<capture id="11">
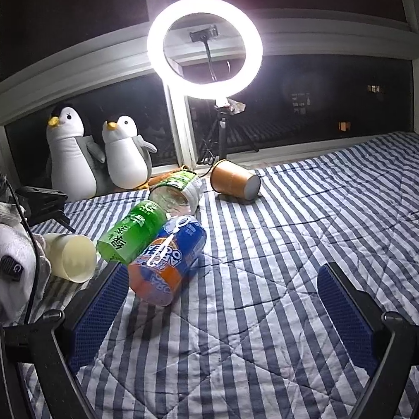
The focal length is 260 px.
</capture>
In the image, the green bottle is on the left.
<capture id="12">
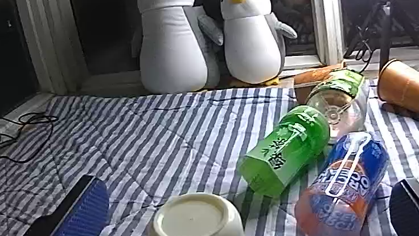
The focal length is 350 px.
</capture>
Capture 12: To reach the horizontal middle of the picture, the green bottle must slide left.
